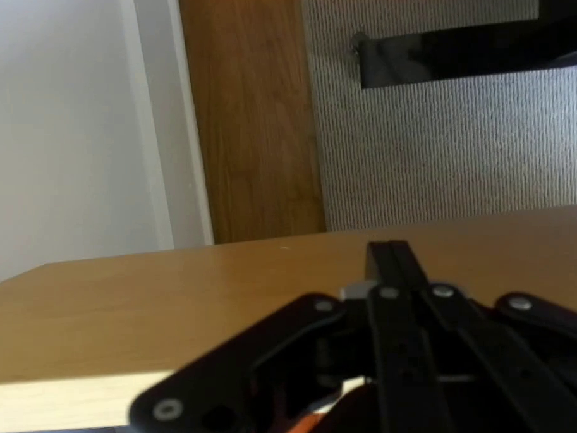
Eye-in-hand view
Point column 526, row 397 lies at roughly 7.9 cm from the camera.
The range from the camera to point column 571, row 141 is 76.4 cm.
Between point column 328, row 105 and point column 113, row 404, the one that comes first in depth is point column 113, row 404.
The depth of point column 389, row 125 is 79.1 cm.
From the viewpoint of this photo, point column 331, row 79 is 78.7 cm away.
